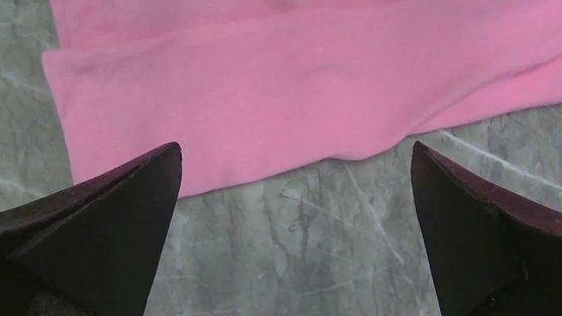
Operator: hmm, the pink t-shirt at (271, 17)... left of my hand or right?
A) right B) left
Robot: B) left
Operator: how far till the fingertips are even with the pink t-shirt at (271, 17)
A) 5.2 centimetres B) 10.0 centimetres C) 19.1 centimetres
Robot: B) 10.0 centimetres
